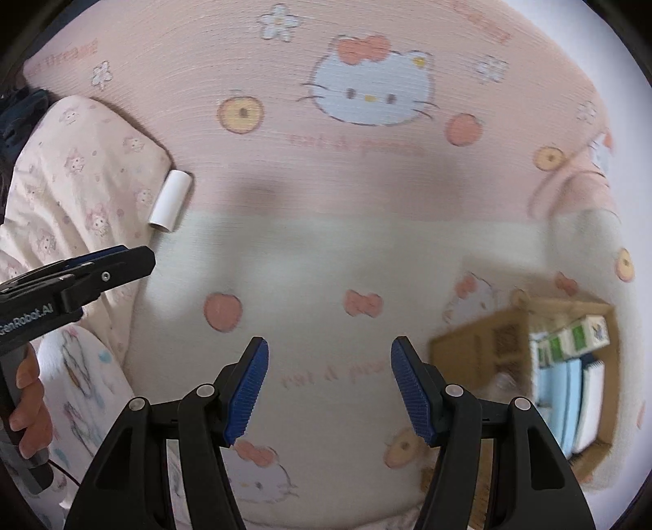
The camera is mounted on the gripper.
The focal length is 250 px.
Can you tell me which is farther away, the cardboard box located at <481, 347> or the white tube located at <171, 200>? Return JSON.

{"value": "white tube"}

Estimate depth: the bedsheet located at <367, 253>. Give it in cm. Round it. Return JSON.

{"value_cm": 34}

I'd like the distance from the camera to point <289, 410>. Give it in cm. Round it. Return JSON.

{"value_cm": 26}

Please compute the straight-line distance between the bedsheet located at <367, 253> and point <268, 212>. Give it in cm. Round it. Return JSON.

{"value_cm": 15}

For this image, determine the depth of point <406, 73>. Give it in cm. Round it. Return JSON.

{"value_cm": 25}

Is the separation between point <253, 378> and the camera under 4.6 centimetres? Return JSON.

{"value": false}

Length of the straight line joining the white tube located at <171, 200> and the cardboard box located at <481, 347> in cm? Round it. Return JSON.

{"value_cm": 44}

